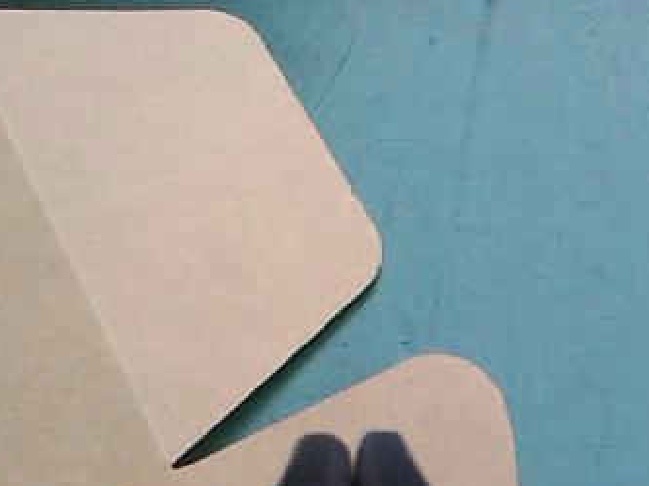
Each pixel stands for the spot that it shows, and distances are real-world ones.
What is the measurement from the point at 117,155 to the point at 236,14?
0.10 m

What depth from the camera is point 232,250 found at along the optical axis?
0.33m

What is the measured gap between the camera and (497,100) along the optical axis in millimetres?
376

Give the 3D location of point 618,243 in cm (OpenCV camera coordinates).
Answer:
(10.4, 0.0, 33.9)

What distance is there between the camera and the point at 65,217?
32.6cm

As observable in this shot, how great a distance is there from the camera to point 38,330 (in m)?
0.31

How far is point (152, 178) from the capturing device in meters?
0.34

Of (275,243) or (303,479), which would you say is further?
(275,243)

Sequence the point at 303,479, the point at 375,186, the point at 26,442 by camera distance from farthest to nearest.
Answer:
the point at 375,186 → the point at 26,442 → the point at 303,479

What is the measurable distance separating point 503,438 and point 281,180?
12.0 cm

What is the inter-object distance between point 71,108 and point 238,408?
0.12 meters

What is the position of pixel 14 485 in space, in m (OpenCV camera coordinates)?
(-0.090, 0.070, 0.281)

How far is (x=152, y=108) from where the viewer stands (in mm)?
347

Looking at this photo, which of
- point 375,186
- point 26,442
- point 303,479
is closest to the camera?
point 303,479

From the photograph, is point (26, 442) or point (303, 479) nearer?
point (303, 479)

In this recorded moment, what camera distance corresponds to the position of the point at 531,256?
0.34m

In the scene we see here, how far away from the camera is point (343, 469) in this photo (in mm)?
107

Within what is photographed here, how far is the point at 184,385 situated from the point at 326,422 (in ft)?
0.15

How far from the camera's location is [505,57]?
1.277ft

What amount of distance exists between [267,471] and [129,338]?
0.06 meters

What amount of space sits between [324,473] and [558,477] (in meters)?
0.20

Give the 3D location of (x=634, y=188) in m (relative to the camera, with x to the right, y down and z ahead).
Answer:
(0.113, -0.020, 0.352)
